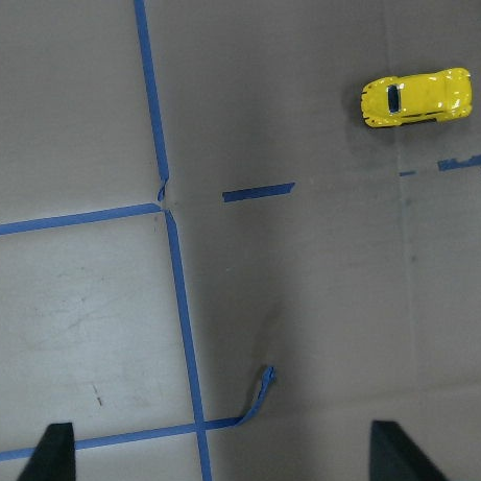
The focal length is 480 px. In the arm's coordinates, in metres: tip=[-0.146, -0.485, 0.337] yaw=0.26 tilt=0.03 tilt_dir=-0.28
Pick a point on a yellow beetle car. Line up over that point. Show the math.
Yellow beetle car: at (394, 101)
Going straight down, the gripper lands at: (191, 268)
Gap right in the picture ≈ 0.193 m
Gap up in the picture ≈ 0.161 m
Picture right, in the arm's axes = (cos(yaw), sin(yaw)) = (cos(0.26), sin(0.26)) = (0.966, 0.257)
Picture up, in the arm's axes = (-sin(yaw), cos(yaw)) = (-0.257, 0.966)
Move = gap right * picture right + gap up * picture up = 0.193 * (0.966, 0.257) + 0.161 * (-0.257, 0.966) = (0.145, 0.205) m
Target = tip + move = (-0.146, -0.485) + (0.145, 0.205) = (-0.001, -0.280) m
Distance to move = sqrt(0.145^2 + 0.205^2) = 0.251 m
Lined up before the move (within 0.02 m)? 0.251 >= 0.02, so no
